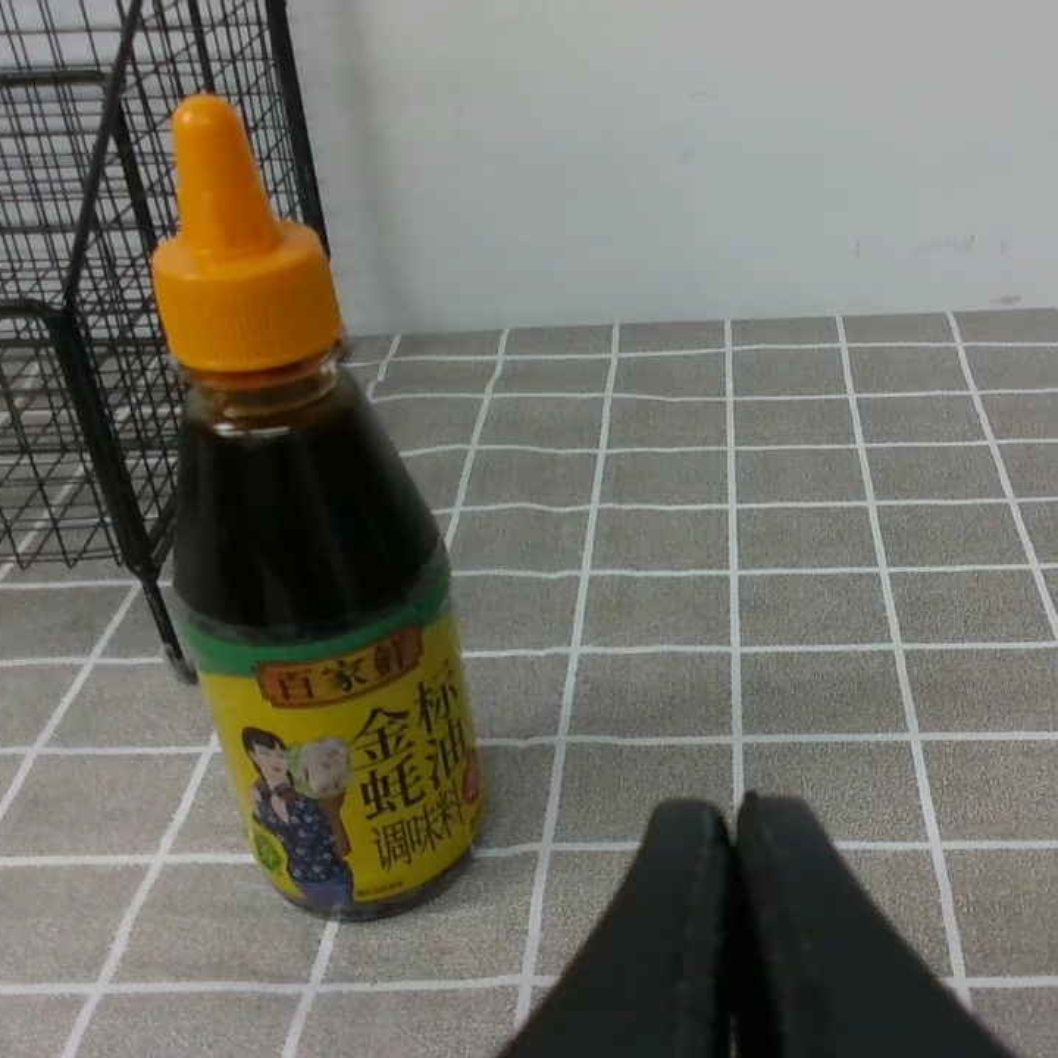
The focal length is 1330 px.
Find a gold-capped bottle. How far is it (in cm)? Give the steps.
Pixel: (310, 545)
Opposite edges: (176, 525), (414, 484)
Apparent span = sqrt((414 - 176)^2 + (525 - 484)^2) = 242 px
True span: about 4.8 cm
Depth = focal length * true span / apparent span = 1330 * 4.8 / 242 = 26.4 cm
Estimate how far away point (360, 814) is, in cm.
29.8
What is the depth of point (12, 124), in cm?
53.5
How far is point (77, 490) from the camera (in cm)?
49.6
